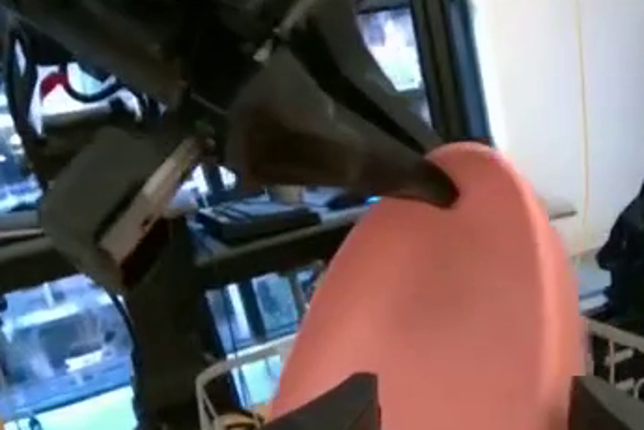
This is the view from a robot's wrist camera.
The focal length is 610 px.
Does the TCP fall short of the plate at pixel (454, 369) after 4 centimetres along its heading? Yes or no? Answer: Yes
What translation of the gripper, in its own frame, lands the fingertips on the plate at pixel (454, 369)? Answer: Right by 0.7 centimetres, then down by 3.9 centimetres, then forward by 9.2 centimetres
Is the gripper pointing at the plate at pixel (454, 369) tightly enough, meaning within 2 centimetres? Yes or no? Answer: No
